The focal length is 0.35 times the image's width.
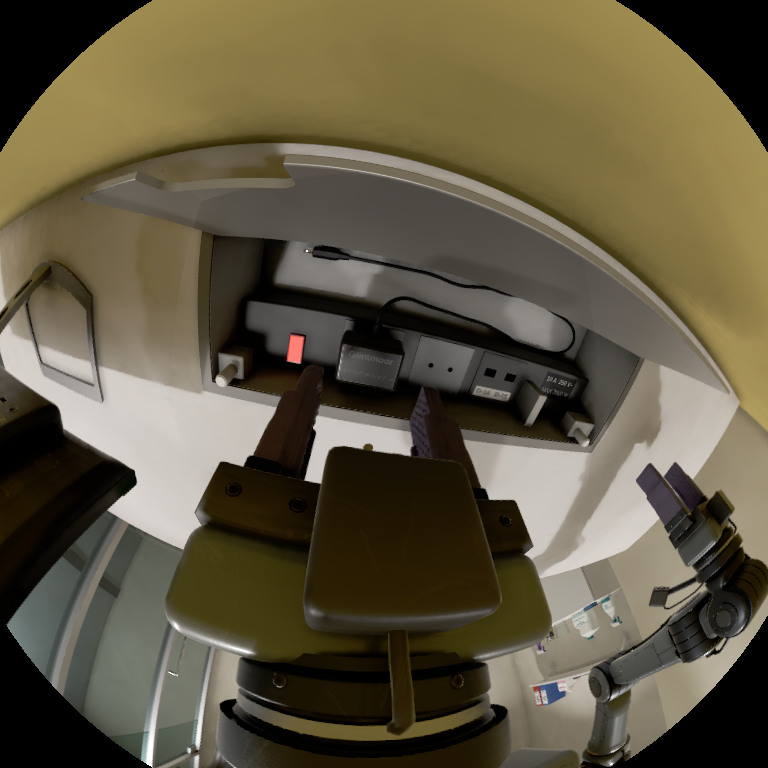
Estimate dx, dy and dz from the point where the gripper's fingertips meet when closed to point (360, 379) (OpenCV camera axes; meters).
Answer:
(-0.010, -0.011, 0.051)

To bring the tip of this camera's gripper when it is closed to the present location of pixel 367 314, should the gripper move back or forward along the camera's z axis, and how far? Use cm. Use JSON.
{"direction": "forward", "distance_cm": 7.6}

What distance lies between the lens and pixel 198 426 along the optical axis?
20.8 centimetres

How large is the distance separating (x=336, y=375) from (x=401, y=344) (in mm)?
57

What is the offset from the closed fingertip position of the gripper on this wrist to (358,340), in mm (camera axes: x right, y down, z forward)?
(-10, -40, 41)

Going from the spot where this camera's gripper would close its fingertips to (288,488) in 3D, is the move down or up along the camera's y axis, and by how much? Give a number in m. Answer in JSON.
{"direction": "down", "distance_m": 0.021}

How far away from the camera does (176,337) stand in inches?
6.56

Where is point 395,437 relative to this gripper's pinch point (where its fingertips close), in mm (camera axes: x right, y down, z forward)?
(18, 36, 58)

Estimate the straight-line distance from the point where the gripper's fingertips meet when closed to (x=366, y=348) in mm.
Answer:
52

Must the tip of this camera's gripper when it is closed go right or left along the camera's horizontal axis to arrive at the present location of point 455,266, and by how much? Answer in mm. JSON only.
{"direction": "right", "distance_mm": 45}

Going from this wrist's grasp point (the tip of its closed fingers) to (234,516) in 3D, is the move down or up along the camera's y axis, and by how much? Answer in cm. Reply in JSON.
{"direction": "down", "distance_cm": 2.5}

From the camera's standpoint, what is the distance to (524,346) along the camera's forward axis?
27.4cm

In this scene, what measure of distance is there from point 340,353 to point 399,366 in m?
0.046

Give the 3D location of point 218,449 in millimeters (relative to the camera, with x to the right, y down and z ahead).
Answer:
(-159, 63, 222)

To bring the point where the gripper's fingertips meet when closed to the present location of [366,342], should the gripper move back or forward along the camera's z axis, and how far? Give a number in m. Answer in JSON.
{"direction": "forward", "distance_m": 0.041}

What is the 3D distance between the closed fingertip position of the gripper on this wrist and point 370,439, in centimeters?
6.9

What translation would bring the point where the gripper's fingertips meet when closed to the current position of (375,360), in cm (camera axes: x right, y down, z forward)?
(0.2, -2.5, 4.4)

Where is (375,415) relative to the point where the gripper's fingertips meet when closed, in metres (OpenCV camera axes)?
(0.002, 0.016, 0.044)

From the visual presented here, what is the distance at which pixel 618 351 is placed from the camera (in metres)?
0.214

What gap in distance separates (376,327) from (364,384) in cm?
4.5
